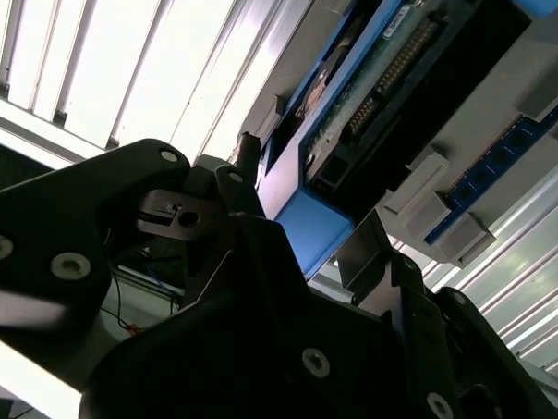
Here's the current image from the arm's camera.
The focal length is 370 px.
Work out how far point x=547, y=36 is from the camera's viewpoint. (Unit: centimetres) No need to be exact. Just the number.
22

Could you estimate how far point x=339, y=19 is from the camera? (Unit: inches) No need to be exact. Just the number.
8

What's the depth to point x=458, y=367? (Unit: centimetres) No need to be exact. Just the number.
10

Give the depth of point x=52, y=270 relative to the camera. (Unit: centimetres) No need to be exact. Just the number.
6

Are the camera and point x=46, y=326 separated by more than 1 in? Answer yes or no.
Yes

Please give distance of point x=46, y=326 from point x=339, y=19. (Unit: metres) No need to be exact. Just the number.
0.21

